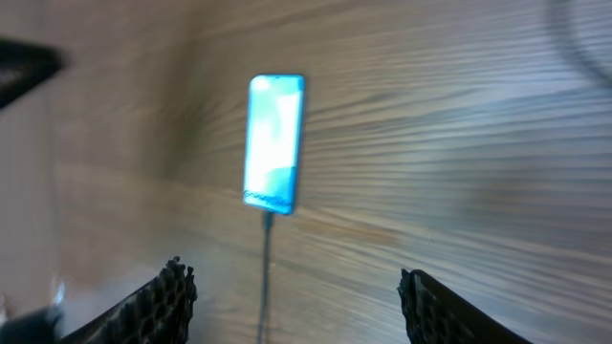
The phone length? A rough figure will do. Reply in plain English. It's about 6 in long.
